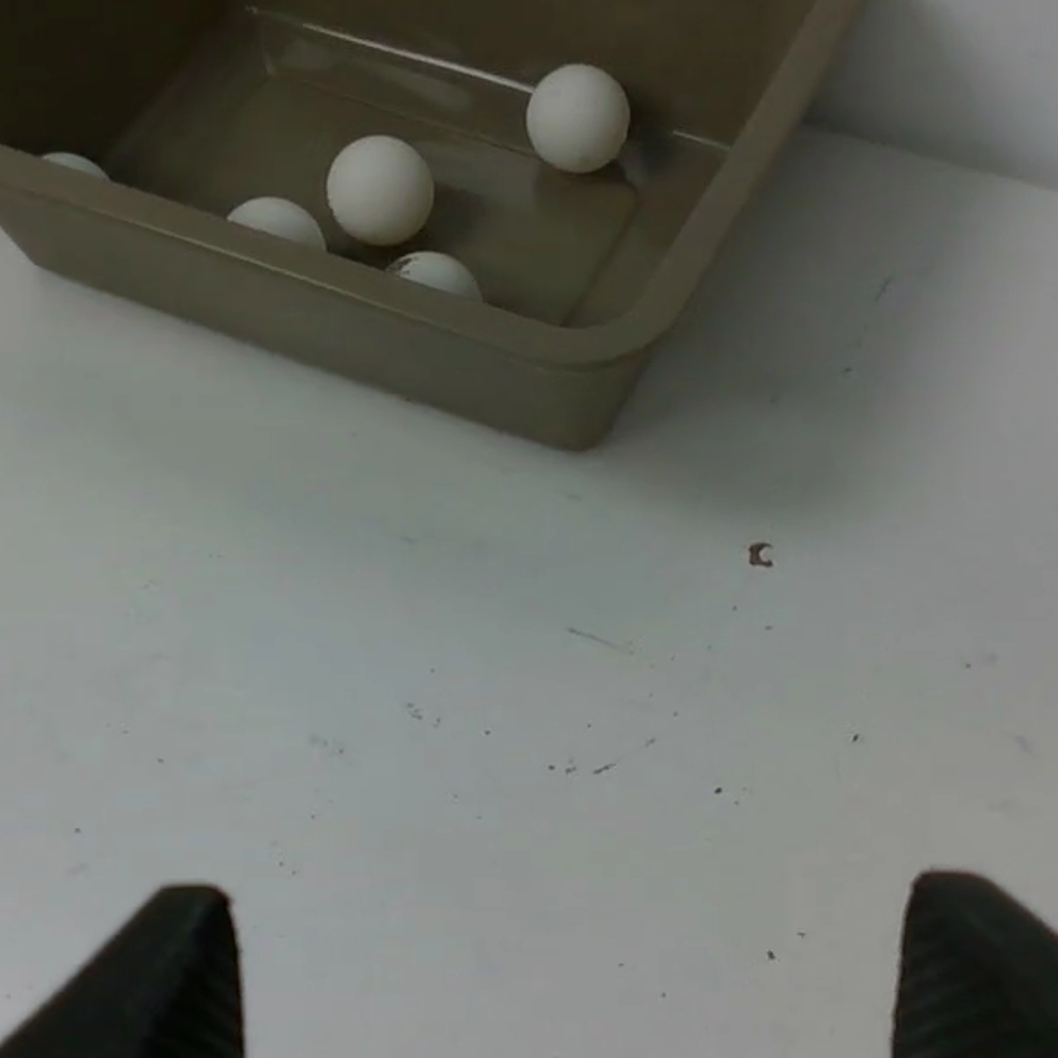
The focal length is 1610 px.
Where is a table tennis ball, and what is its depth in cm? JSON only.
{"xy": [382, 182], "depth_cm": 58.9}
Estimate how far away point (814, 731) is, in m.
0.500
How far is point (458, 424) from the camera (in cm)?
57.6
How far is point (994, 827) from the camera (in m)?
0.480
